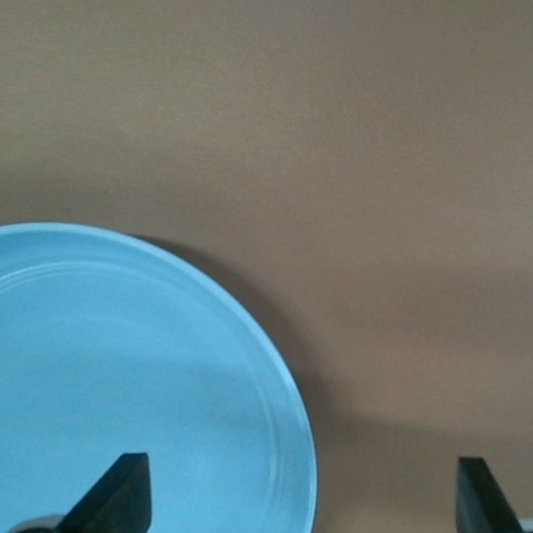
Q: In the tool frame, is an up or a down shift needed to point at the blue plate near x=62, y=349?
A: up
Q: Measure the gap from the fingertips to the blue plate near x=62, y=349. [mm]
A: 127 millimetres
